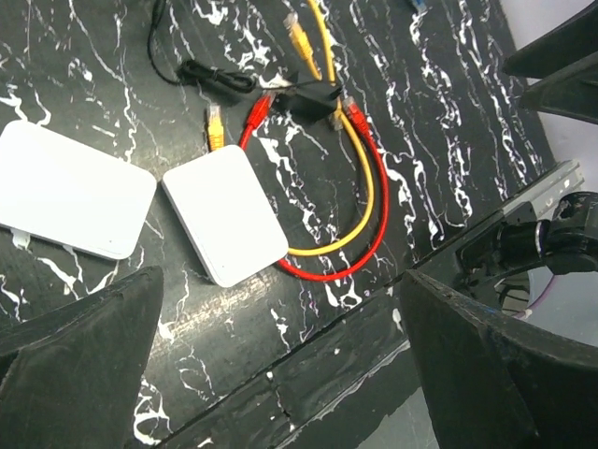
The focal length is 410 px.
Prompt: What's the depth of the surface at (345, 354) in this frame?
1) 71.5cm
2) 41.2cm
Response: 2) 41.2cm

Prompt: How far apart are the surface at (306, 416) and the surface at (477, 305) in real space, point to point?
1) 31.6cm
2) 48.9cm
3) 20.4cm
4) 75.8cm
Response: 1) 31.6cm

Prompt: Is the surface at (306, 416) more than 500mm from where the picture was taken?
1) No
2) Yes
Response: 1) No

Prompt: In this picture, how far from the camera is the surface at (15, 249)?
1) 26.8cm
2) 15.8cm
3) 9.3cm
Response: 1) 26.8cm

